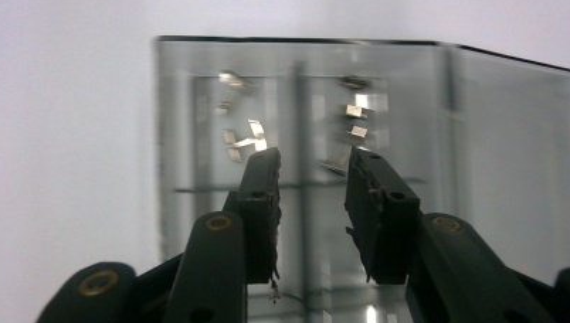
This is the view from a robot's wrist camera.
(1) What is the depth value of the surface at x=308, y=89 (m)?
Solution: about 0.172 m
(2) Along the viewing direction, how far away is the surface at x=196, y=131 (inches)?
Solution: about 6.4 in
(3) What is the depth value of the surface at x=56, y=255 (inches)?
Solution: about 6.0 in
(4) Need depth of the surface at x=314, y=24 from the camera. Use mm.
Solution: about 175 mm
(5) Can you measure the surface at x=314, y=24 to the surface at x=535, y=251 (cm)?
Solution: about 19.0 cm
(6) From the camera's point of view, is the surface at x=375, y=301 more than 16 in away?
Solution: nope
